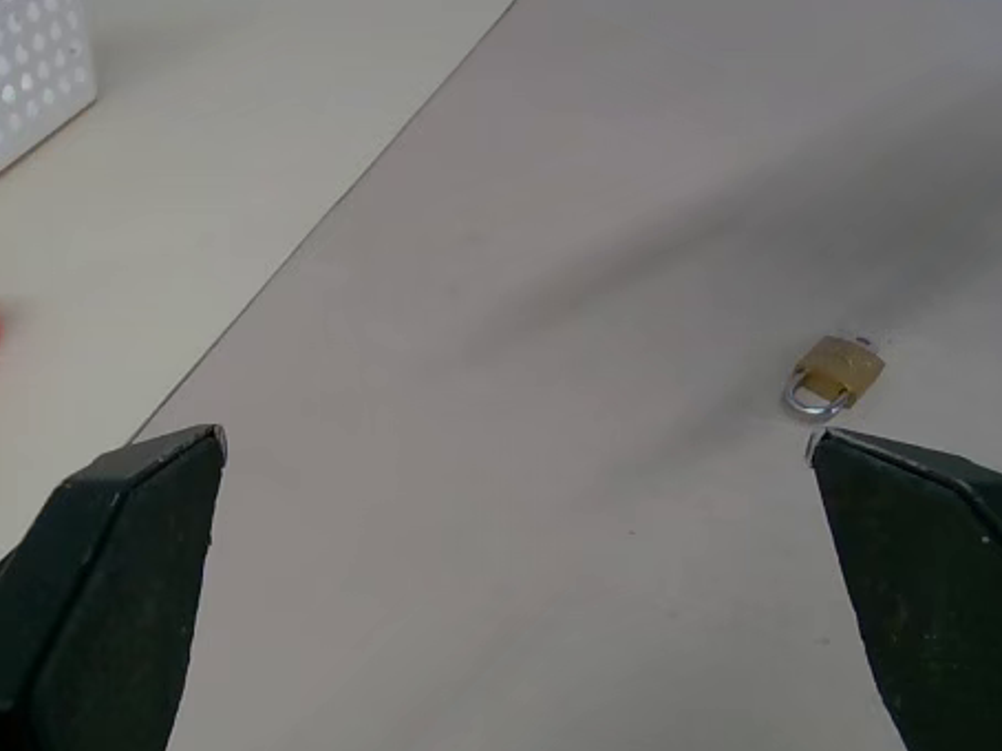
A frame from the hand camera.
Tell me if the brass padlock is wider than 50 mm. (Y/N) N
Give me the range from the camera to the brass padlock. About 296 mm.
